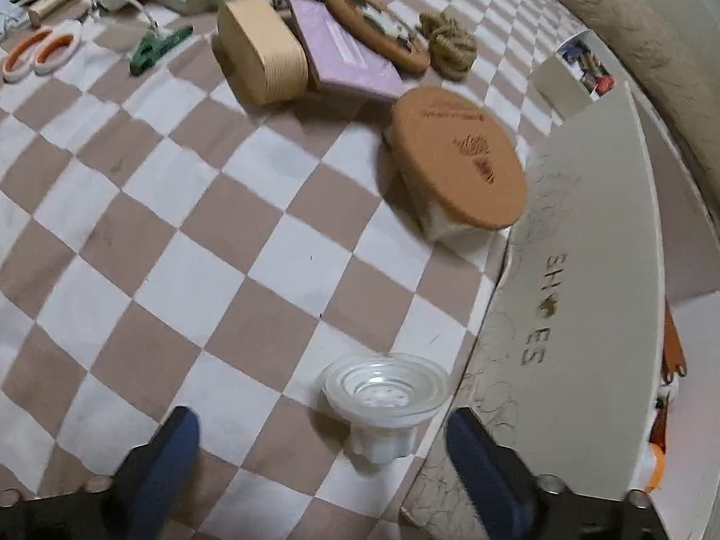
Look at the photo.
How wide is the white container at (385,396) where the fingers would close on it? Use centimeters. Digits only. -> 4.2
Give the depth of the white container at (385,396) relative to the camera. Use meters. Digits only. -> 0.146
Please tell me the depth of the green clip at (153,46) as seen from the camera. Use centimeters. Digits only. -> 15.2
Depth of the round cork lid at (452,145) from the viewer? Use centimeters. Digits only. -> 16.7
